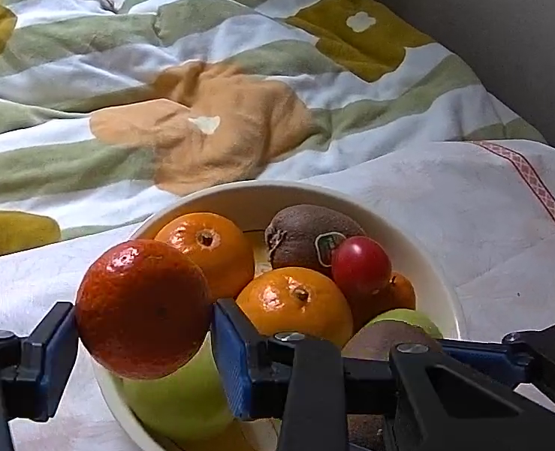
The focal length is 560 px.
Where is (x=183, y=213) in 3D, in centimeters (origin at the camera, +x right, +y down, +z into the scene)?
(-5.5, -0.7, 32.3)

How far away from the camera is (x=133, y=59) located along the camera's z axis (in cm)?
74.1

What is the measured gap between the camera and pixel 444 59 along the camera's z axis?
0.795 m

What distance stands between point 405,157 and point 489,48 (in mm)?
707

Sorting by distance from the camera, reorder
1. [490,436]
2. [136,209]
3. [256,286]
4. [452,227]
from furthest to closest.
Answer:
[136,209] → [452,227] → [256,286] → [490,436]

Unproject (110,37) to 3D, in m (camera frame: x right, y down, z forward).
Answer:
(-0.232, -0.269, 0.740)

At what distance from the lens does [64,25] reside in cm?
72.8

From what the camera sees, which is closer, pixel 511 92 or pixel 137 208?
pixel 137 208

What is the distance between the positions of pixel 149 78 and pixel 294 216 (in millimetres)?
505

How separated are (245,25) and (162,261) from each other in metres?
0.741

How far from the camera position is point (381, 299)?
11.43 inches

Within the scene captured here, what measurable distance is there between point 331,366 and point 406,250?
242 mm

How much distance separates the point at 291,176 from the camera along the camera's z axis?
0.673 m

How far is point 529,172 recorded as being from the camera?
0.436 m

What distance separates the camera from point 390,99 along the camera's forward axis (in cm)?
78.0

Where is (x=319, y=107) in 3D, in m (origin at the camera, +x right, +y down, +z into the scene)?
(0.060, -0.157, 0.749)

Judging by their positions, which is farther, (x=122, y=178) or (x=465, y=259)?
(x=122, y=178)

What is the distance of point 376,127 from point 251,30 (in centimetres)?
24.6

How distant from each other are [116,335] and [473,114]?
690mm

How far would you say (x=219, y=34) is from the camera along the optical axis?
0.800 meters

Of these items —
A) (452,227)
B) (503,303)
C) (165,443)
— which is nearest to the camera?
(165,443)

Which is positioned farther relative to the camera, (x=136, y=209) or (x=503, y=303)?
(x=136, y=209)

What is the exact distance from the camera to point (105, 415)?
0.868 ft
